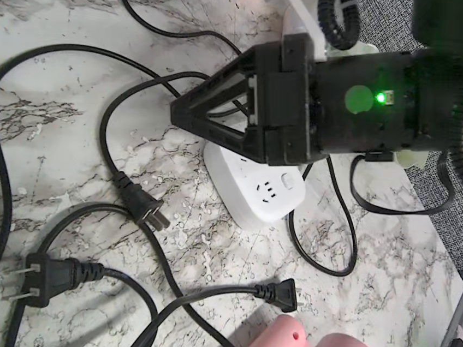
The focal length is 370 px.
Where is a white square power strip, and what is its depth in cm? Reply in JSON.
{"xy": [260, 190], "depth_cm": 33.9}
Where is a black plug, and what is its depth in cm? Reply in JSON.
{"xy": [52, 276], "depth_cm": 20.4}
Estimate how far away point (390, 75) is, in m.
0.19
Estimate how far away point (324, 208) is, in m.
0.45
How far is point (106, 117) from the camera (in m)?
0.29
